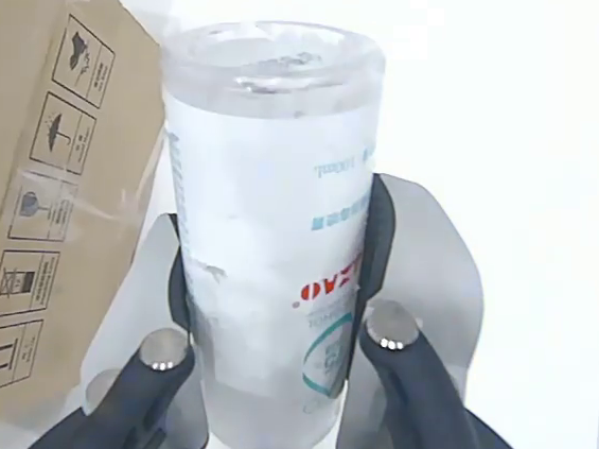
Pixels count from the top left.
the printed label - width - 0.034 m
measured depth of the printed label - 0.083 m
